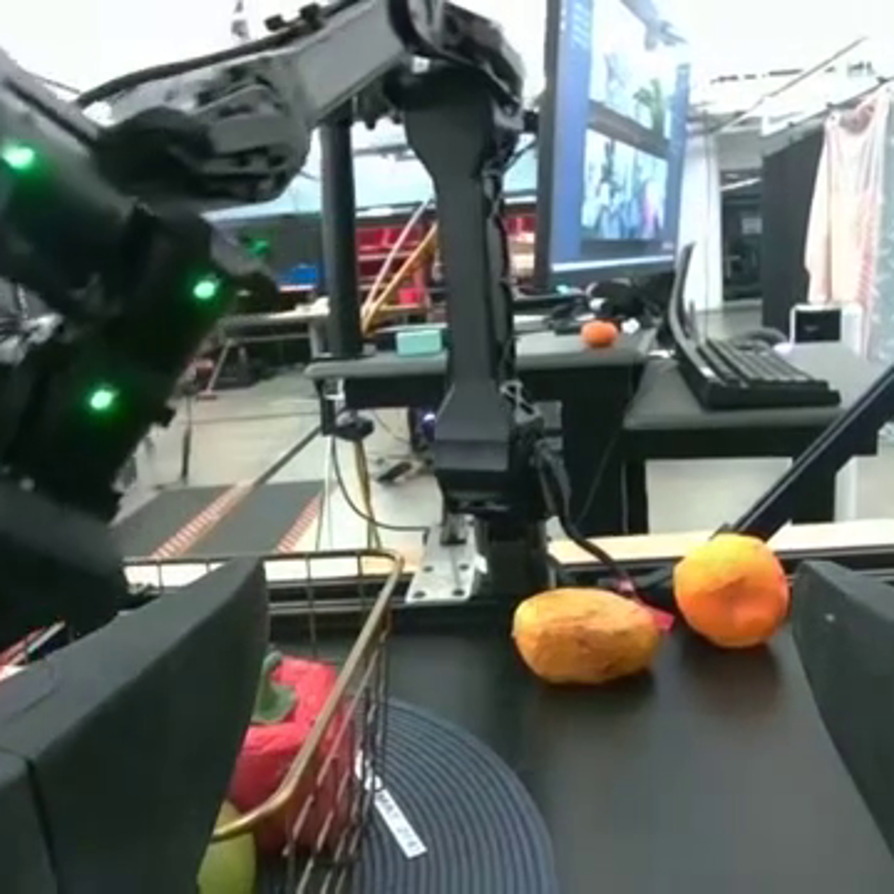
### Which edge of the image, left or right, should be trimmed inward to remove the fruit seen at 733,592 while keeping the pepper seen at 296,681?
Right

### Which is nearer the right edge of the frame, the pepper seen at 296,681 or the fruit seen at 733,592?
The fruit

